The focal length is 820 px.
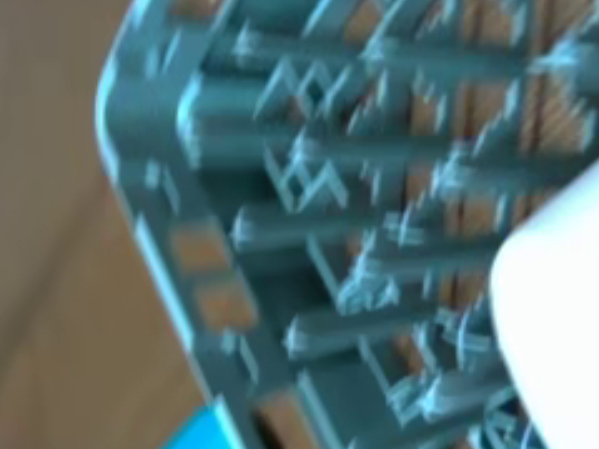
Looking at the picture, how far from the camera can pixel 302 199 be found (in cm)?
42.8

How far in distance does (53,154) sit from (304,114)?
0.25 m

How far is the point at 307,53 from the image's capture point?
1.332 feet

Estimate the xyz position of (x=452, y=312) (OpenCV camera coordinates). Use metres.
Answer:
(0.071, 0.040, 0.365)

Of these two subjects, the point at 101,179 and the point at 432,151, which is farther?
the point at 101,179

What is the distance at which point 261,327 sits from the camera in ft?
1.27

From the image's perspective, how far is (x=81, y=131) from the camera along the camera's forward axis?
596 mm

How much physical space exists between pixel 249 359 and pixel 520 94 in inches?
6.59

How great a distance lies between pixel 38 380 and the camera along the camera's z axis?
0.80 meters

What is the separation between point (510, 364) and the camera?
0.775ft

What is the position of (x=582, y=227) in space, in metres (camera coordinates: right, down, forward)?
(0.076, 0.000, 0.211)

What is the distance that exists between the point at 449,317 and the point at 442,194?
2.18 inches

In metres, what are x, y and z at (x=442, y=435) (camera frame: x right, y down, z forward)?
(0.068, 0.099, 0.371)

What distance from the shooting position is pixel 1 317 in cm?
78.4

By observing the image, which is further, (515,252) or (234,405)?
(234,405)

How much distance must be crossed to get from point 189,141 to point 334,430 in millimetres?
165

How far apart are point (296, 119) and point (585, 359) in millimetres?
244

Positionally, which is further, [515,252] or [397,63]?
[397,63]

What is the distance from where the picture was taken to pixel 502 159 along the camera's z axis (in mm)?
271

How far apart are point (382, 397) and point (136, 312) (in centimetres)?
28.9

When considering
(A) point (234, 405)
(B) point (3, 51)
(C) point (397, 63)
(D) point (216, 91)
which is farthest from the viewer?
(B) point (3, 51)

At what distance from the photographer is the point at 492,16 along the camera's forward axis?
1.113 ft

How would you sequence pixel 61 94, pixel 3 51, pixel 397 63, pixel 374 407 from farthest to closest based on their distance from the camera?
1. pixel 61 94
2. pixel 3 51
3. pixel 374 407
4. pixel 397 63
